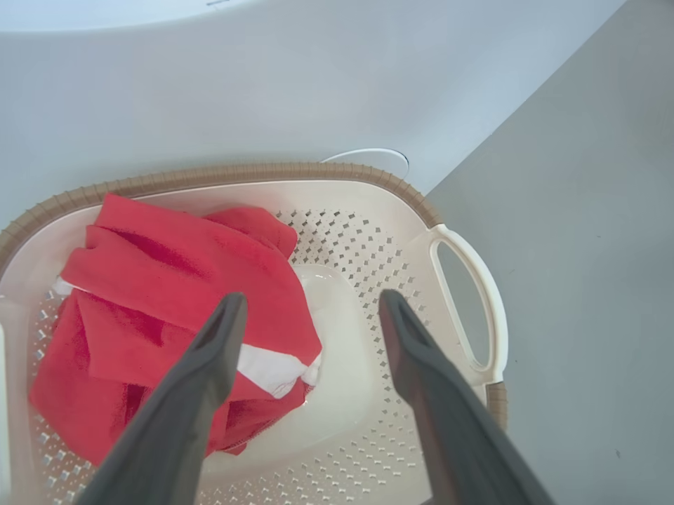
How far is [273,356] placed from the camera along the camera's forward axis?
222 mm

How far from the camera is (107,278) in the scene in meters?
0.182

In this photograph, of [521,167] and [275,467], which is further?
[521,167]

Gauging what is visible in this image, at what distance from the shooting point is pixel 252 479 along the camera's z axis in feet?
0.909

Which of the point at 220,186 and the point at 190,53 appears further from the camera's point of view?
the point at 220,186

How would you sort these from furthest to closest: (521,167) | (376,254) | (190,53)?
(521,167) → (376,254) → (190,53)

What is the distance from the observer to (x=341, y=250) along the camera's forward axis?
1.113 feet

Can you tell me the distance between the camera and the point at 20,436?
0.572 ft

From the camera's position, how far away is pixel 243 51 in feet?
0.528

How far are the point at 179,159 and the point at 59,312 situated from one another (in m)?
0.125

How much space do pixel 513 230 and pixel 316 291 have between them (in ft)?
0.942

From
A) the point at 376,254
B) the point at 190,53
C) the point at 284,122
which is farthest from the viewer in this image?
the point at 376,254

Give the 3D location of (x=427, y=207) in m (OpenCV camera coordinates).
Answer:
(0.065, -0.033, 0.252)

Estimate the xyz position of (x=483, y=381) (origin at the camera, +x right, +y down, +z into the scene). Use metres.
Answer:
(0.093, 0.083, 0.226)

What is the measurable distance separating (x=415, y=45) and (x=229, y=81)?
103 millimetres

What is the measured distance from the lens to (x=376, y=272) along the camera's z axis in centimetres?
31.6

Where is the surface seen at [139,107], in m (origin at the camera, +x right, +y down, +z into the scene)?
(-0.107, -0.079, 0.174)

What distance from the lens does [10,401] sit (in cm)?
17.5

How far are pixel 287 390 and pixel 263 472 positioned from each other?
0.080m

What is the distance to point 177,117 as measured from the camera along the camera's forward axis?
189mm

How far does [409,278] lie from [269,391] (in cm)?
14.0

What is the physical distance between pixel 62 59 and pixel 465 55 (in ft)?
0.701
